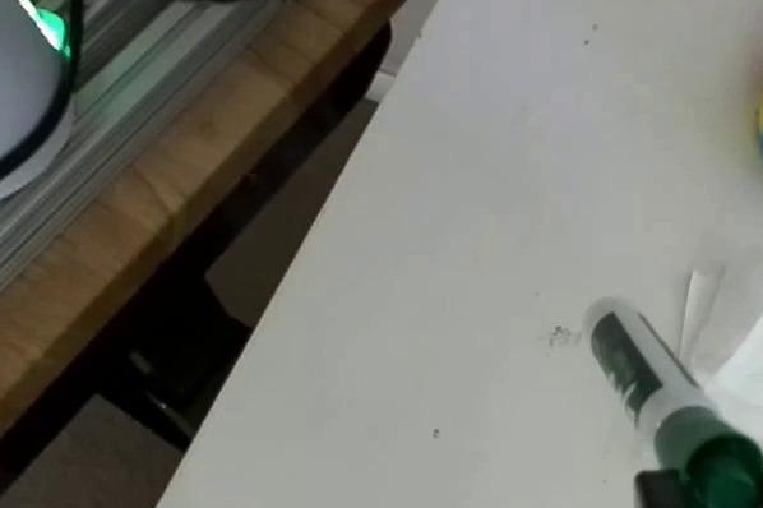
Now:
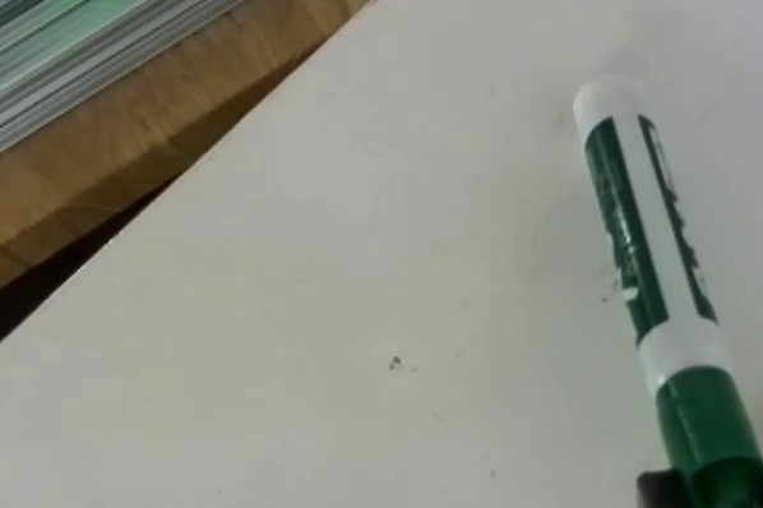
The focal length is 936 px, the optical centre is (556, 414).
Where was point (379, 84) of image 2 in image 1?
[352, 265]
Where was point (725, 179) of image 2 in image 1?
[589, 265]
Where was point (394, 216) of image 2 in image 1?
[399, 344]
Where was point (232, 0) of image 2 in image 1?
[62, 224]
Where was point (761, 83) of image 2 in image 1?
[587, 204]
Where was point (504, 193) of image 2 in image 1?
[462, 310]
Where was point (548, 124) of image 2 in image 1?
[471, 261]
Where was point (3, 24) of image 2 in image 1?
out of view
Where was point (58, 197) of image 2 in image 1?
out of view
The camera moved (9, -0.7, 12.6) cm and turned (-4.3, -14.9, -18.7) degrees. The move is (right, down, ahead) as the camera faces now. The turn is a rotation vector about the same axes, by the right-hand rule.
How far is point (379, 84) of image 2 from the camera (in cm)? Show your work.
Same point in image 1: (352, 265)
Lens distortion: small
Corrected for the turn = (352, 265) rotated by (4.3, 14.9, 18.7) degrees = (663, 177)
Parallax in x = 663 - 379 = 284 px
Pixels from centre = 663 - 556 = 107 px
Depth = (focal length · move right - pixels from centre · move ahead) / parallax = (936 · 9 - 107 · 12.6) / 284 = (8424 - 1348.2) / 284 = 7075.8 / 284 = 24.9 cm
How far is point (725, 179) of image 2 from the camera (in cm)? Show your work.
Same point in image 1: (589, 265)
Lens distortion: small
Corrected for the turn = (589, 265) rotated by (4.3, 14.9, 18.7) degrees = (901, 244)
Parallax in x = 901 - 725 = 176 px
Pixels from centre = 901 - 556 = 345 px
Depth = (focal length · move right - pixels from centre · move ahead) / parallax = (936 · 9 - 345 · 12.6) / 176 = (8424 - 4347) / 176 = 4077 / 176 = 23.2 cm
